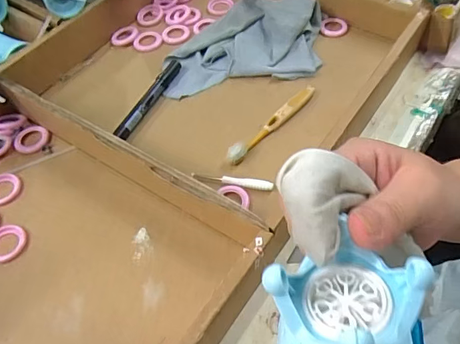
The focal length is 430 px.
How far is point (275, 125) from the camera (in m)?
0.47
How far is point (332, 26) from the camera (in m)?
0.57
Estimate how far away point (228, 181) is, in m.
0.43
